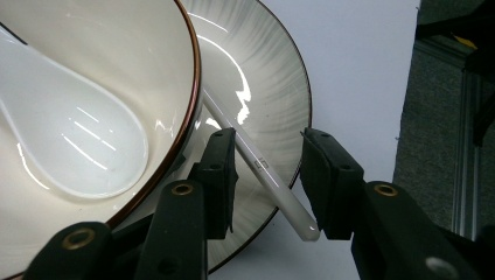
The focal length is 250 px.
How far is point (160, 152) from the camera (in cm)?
11.5
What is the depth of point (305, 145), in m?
0.094
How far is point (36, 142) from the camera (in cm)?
10.0
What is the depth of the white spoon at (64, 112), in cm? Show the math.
Actual size ~ 3.9 cm
Edge pixels: (34, 163), (84, 79)
Size in pixels = sqrt((84 - 34)**2 + (163 - 79)**2) = 98 px
Distance from the camera = focal length * actual size / size in pixels = 250 * 3.9 / 98 = 9.9 cm
